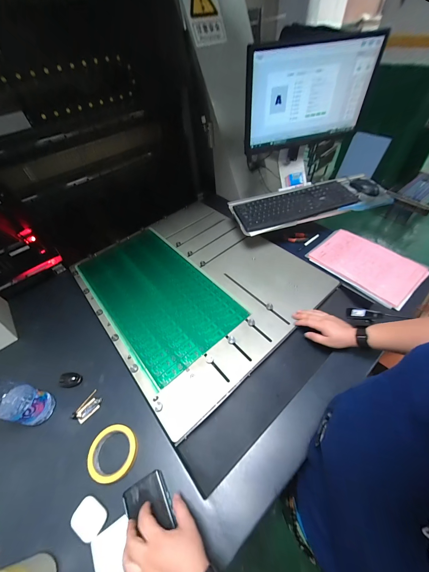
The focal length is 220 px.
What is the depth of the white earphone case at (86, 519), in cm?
41.5
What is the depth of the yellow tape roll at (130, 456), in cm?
47.6
